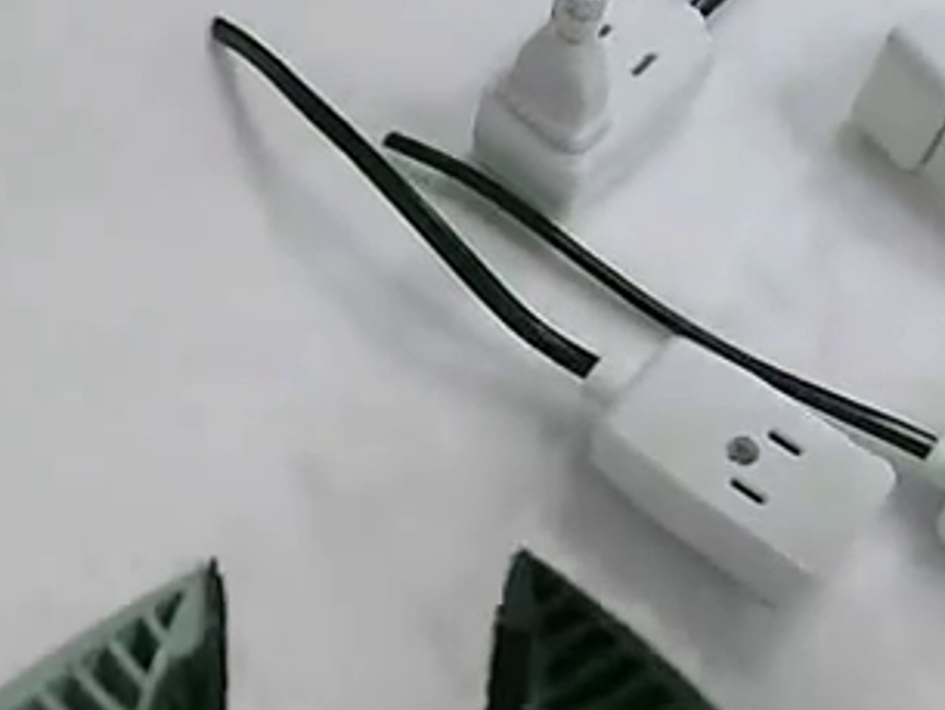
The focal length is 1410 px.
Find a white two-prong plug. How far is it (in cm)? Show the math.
Location: (568, 116)
Opposite edges: (520, 192), (649, 10)
Apparent size = sqrt((649 - 520)**2 + (192 - 10)**2) = 223 px
True size ~ 4.5 cm
Depth = focal length * true size / apparent size = 1410 * 4.5 / 223 = 28.5 cm
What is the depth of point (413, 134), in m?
0.280
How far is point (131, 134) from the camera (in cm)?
28.0
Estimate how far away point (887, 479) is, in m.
0.238
